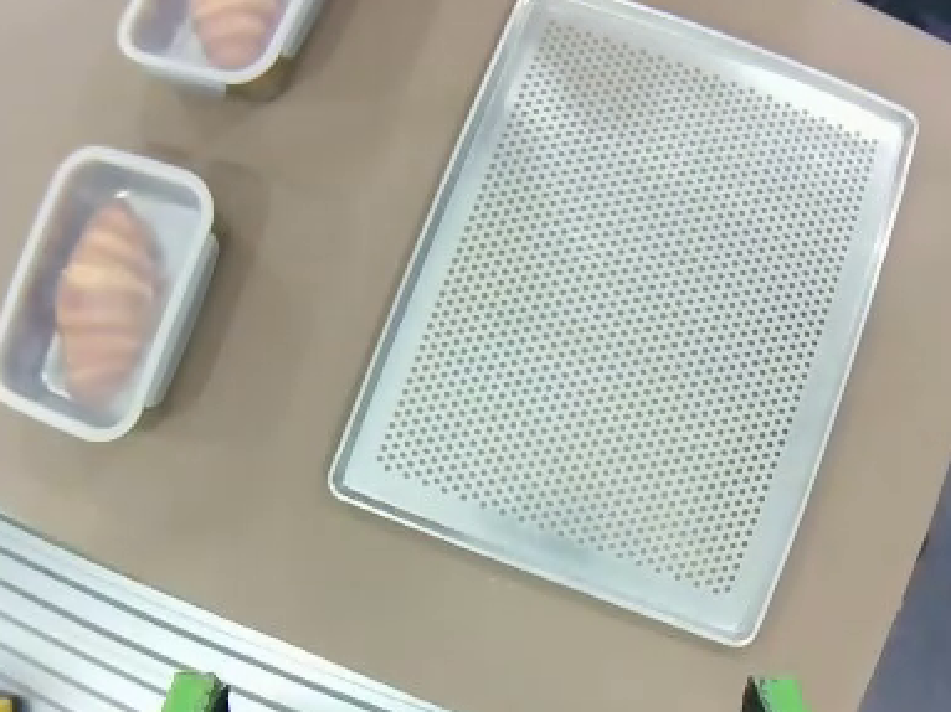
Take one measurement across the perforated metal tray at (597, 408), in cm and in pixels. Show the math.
Actual size ≈ 30.8 cm
Opposite edges: (425, 226), (843, 384)
Size in the image = √((843 − 425)² + (384 − 226)²) = 447 px
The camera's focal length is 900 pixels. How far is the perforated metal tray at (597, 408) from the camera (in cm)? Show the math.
Depth = focal length × actual size ÷ size in the image = 900 × 30.8 ÷ 447 = 62.0 cm
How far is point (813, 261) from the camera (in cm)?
59.3
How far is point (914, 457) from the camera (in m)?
0.58
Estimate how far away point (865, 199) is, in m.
0.59
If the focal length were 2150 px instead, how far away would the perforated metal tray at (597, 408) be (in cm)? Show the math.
Depth = focal length × actual size ÷ size in the image = 2150 × 30.8 ÷ 447 = 148.1 cm
